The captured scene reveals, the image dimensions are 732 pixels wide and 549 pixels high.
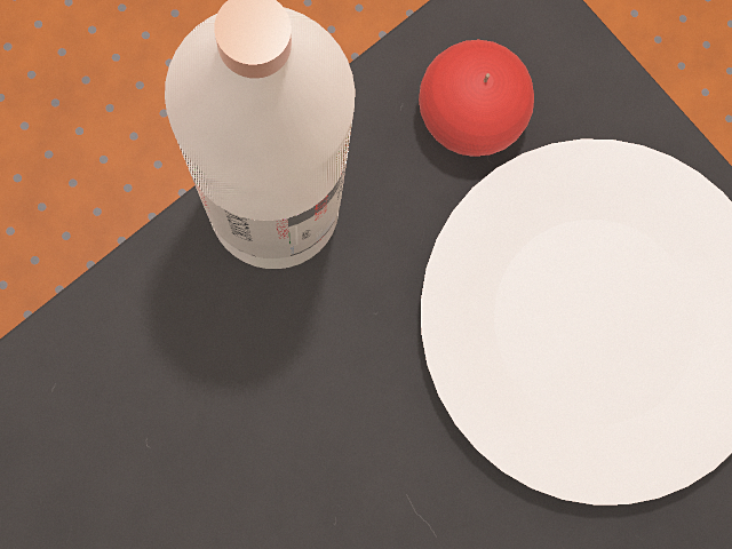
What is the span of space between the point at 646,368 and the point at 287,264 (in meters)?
0.25

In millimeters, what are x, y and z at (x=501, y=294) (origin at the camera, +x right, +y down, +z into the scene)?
(92, 14, 725)

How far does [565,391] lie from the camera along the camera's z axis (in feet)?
2.35

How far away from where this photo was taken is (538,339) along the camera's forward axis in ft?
2.37

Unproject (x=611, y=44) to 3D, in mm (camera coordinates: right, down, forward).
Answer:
(176, -166, 763)

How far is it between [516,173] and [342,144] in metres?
0.24

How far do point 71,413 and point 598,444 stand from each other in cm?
34.6

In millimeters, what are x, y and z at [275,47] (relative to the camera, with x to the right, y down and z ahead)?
(-36, -89, 423)

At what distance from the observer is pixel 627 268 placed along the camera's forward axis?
0.73 m

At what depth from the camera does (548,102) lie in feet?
2.47

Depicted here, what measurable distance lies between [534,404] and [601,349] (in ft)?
0.20

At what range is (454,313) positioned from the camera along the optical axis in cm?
71.0

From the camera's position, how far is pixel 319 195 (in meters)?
0.56

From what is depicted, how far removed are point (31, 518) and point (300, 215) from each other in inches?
11.05

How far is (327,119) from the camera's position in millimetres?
484

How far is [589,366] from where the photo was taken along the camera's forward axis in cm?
72.0

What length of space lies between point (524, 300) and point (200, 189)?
0.26 m

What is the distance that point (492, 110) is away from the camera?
67.9 cm
